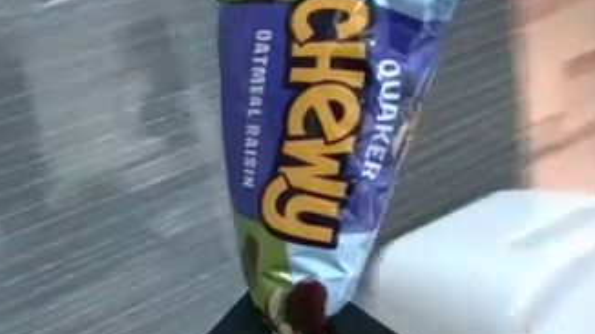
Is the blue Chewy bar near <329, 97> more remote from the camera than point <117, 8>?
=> Nope.
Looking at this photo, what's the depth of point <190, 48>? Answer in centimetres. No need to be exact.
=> 22 cm.
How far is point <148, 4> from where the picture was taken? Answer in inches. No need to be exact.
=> 8 in.
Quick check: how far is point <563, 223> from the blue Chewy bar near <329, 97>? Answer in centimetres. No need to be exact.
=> 23 cm.
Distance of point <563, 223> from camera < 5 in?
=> Nope.
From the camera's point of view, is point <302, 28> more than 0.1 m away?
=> Nope.
